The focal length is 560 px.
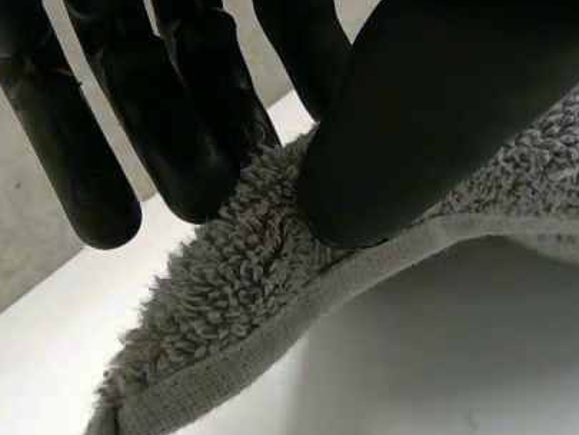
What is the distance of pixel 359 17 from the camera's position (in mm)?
792

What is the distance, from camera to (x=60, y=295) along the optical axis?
21.94 inches

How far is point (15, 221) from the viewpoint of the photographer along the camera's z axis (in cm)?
59.4

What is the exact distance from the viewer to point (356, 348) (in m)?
0.285

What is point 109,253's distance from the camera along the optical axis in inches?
23.21

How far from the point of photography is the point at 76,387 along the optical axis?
0.414m

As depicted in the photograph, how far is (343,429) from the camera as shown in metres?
0.248

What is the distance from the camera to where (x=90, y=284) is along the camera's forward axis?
0.548m
